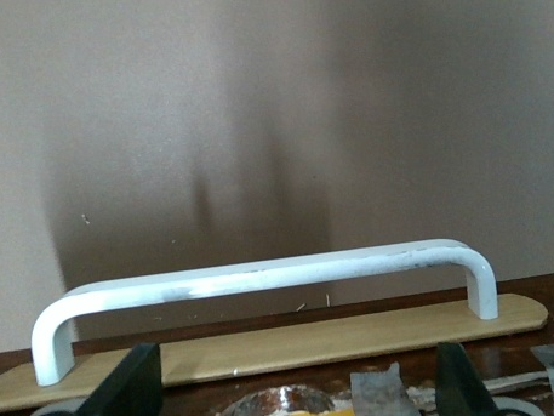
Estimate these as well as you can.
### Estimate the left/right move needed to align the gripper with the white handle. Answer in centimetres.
Left by 6.1 centimetres

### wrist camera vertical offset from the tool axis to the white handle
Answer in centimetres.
Up by 2.2 centimetres

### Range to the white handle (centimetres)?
Approx. 16.2 centimetres

